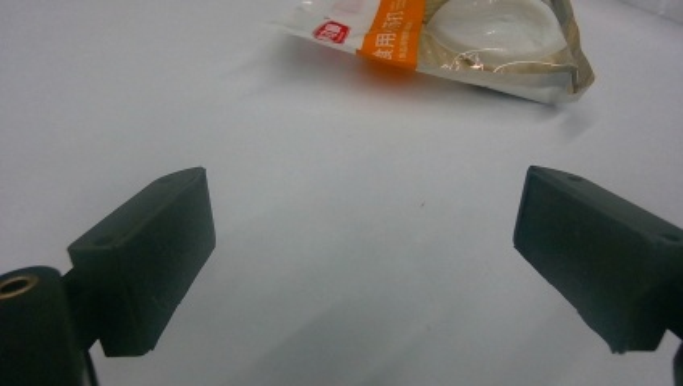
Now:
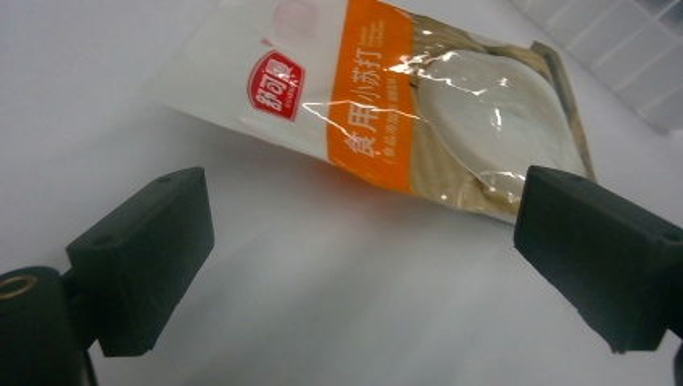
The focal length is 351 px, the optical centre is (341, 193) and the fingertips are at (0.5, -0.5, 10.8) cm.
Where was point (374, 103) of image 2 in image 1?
[393, 32]
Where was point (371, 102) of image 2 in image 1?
[391, 32]
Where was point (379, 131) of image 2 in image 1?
[396, 45]
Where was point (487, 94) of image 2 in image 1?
[479, 13]
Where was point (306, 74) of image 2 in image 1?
[351, 29]
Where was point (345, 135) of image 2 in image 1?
[373, 50]
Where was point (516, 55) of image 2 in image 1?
out of view
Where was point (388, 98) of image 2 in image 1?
[403, 29]
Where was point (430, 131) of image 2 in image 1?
[431, 38]
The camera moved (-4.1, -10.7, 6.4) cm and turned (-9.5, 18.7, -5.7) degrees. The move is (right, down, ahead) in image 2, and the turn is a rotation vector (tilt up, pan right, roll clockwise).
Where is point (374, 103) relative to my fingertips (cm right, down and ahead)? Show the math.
In image 1: (393, 32)
Lens distortion: small
Without the rotation = (393, 32) rotated by (9.5, -18.7, 5.7) degrees = (297, -44)
Parallax in y = -44 − 103 = -147 px
Pixels from centre = -44 − 193 = -237 px
Depth = (focal length × move down − pixels from centre × move ahead) ÷ parallax = (351 × (-10.7) − (-237) × 6.4) ÷ (-147) = (-3755.7 − (-1516.8)) ÷ (-147) = -2238.9 ÷ (-147) = 15.2 cm
Right of the camera = (x − centre x) × depth ÷ focal length = (374 − 341) × 15.2 ÷ 351 = 1.4 cm
Down from the camera = (y − centre y) × depth ÷ focal length = (103 − 193) × 15.2 ÷ 351 = -3.9 cm
Offset = (right, down, depth) − fingertips = (1.4, -3.9, 15.2) − (0.5, -0.5, 10.8) = (0.9, -3.4, 4.4) cm
Between the fingers? no
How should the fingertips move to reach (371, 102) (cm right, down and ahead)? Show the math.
In image 1: (391, 32)
Lens distortion: small
Without the rotation = (391, 32) rotated by (9.5, -18.7, 5.7) degrees = (295, -45)
Parallax in y = -45 − 102 = -147 px
Pixels from centre = -45 − 193 = -238 px
Depth = (focal length × move down − pixels from centre × move ahead) ÷ parallax = (351 × (-10.7) − (-238) × 6.4) ÷ (-147) = (-3755.7 − (-1523.2)) ÷ (-147) = -2232.5 ÷ (-147) = 15.2 cm
Right of the camera = (x − centre x) × depth ÷ focal length = (371 − 341) × 15.2 ÷ 351 = 1.3 cm
Down from the camera = (y − centre y) × depth ÷ focal length = (102 − 193) × 15.2 ÷ 351 = -3.9 cm
Offset = (right, down, depth) − fingertips = (1.3, -3.9, 15.2) − (0.5, -0.5, 10.8) = (0.8, -3.4, 4.4) cm
Between the fingers? no
